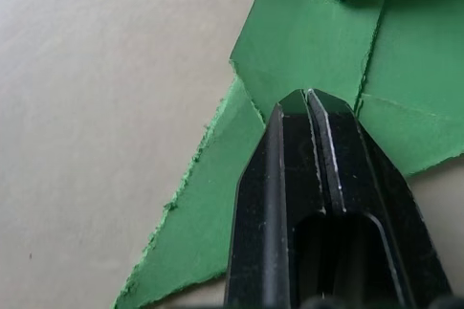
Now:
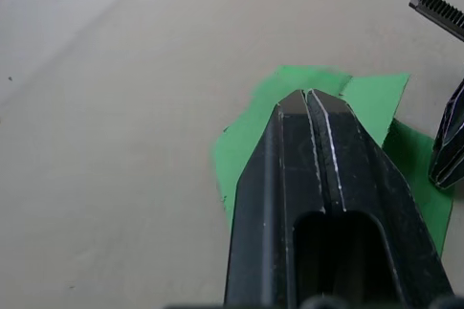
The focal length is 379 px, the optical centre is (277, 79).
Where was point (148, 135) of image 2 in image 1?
[20, 13]
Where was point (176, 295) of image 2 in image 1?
[79, 192]
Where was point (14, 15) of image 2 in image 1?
out of view
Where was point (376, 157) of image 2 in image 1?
on the gripper
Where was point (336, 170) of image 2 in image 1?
on the gripper
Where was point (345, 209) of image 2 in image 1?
on the gripper
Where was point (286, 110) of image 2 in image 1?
on the gripper
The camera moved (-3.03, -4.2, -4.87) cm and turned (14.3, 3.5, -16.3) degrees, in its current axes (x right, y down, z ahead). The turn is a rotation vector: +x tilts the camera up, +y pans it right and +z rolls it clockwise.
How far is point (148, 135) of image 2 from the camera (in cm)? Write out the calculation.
Same point in image 1: (20, 13)
Lens distortion: small
Without the rotation = (20, 13) rotated by (-14.3, -3.5, 16.3) degrees = (11, 33)
Disparity in x = 11 - 148 = -137 px
Pixels from centre = 11 - 277 = -266 px
Depth = (focal length * move right - pixels from centre * move ahead) / disparity = (379 * (-3.03) - (-266) * (-4.87)) / (-137) = (-1148.37 - 1295.42) / (-137) = -2443.79 / (-137) = 17.8 cm
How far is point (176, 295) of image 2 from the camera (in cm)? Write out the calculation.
Same point in image 1: (79, 192)
Lens distortion: small
Without the rotation = (79, 192) rotated by (-14.3, -3.5, 16.3) degrees = (-14, 235)
Disparity in x = -14 - 176 = -190 px
Pixels from centre = -14 - 277 = -291 px
Depth = (focal length * move right - pixels from centre * move ahead) / disparity = (379 * (-3.03) - (-291) * (-4.87)) / (-190) = (-1148.37 - 1417.17) / (-190) = -2565.54 / (-190) = 13.5 cm
